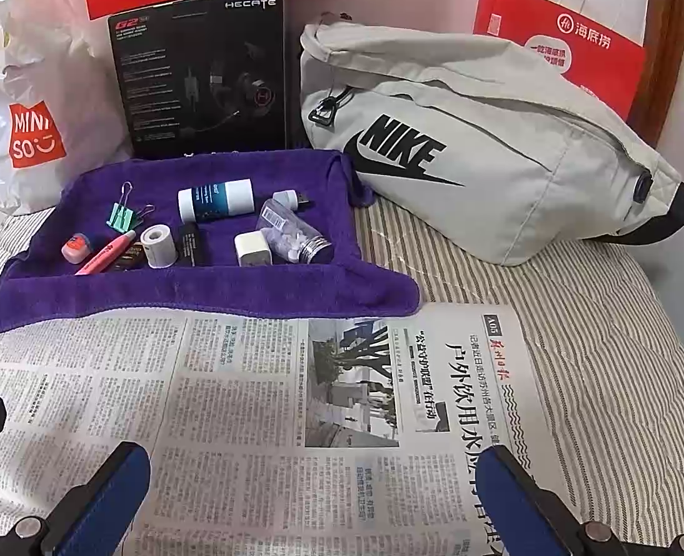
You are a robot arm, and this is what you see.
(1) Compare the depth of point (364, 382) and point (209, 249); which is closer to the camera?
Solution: Weighing point (364, 382) against point (209, 249) for camera distance, the nearer is point (364, 382).
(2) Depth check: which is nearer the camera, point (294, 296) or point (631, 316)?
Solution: Of point (294, 296) and point (631, 316), the camera is closer to point (294, 296).
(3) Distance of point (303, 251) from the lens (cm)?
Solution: The camera is separated from point (303, 251) by 31.3 cm.
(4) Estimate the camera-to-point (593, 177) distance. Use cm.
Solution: Point (593, 177) lies at roughly 27.2 cm from the camera.
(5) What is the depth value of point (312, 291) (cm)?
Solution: Point (312, 291) lies at roughly 28.8 cm from the camera.
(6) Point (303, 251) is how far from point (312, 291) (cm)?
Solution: A straight line from point (312, 291) to point (303, 251) would be 4.2 cm long.
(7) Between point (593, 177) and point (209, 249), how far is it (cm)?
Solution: The Euclidean distance from point (209, 249) to point (593, 177) measures 35.3 cm.
